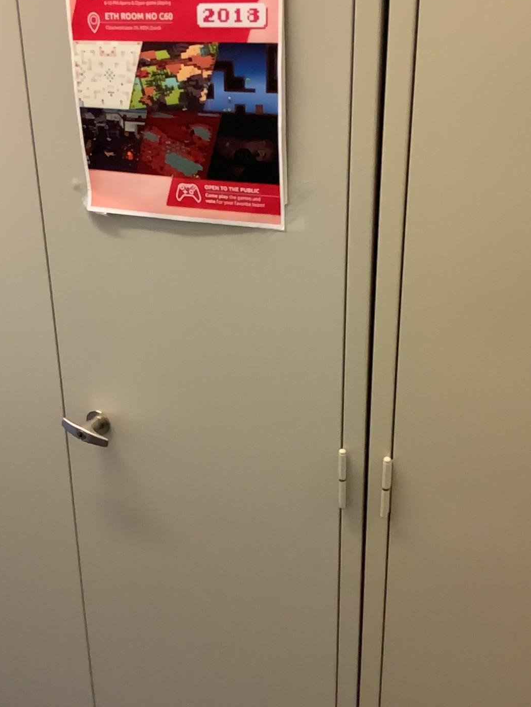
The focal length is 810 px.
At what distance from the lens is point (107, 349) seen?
1.23 m

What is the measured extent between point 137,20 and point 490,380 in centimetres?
63

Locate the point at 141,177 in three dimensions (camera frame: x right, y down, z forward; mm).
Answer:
(-167, -238, 1082)

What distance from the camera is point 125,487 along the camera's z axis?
52.1 inches

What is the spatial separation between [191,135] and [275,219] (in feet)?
0.50

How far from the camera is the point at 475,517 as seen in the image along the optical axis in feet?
3.54

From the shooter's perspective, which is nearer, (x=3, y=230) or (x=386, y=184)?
(x=386, y=184)

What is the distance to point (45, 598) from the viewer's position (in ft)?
4.97

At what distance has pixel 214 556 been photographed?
4.27ft

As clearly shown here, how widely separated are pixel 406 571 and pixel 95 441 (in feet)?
1.70

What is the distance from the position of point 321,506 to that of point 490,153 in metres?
0.55

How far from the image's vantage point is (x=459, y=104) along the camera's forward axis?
89 centimetres

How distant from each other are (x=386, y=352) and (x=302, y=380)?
0.43 feet

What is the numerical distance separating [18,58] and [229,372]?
0.52 meters

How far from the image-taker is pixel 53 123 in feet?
3.66

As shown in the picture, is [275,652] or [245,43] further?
[275,652]

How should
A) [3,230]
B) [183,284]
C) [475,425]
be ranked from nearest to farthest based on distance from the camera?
[475,425], [183,284], [3,230]

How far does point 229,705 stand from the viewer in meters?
1.41

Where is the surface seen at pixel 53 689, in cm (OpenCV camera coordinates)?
(-41, 65, 161)

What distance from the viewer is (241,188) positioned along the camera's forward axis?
3.38 ft

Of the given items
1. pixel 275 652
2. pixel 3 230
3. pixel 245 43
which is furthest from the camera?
pixel 275 652

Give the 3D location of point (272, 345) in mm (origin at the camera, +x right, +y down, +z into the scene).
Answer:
(9, -11, 1109)
